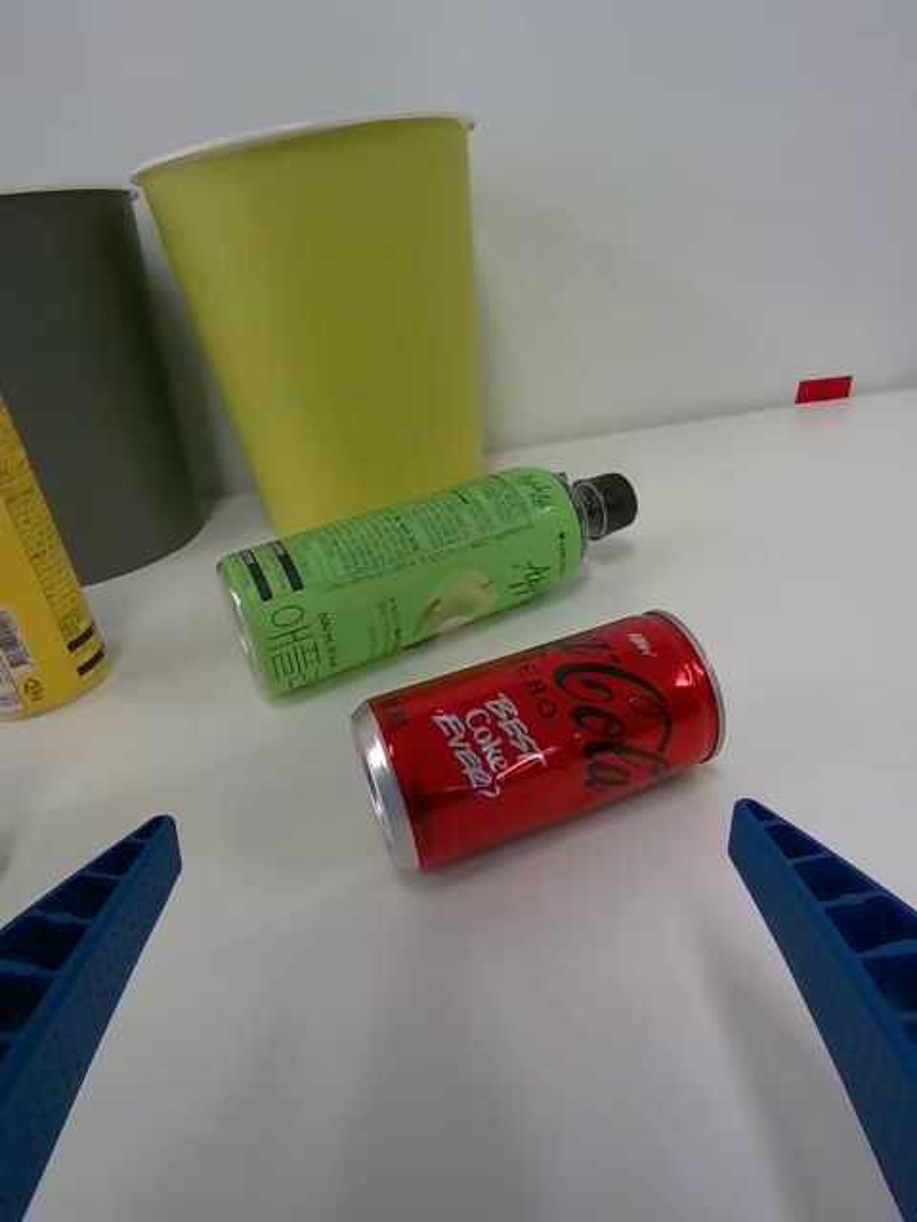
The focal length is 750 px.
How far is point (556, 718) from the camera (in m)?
0.21
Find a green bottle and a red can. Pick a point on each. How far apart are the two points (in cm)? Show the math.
Green bottle: at (304, 608), depth ≈ 30.3 cm
Red can: at (444, 770), depth ≈ 20.4 cm
Offset across the image ≈ 7.3 cm
Depth offset = 30.3 - 20.4 = 9.9 cm
Distance = √(offset across the image² + depth offset²) = √(7.3² + 9.9²) = 12.3 cm
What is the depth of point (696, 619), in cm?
33.7
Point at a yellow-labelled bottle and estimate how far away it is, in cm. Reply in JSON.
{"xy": [48, 642], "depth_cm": 34.1}
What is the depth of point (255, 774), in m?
0.28
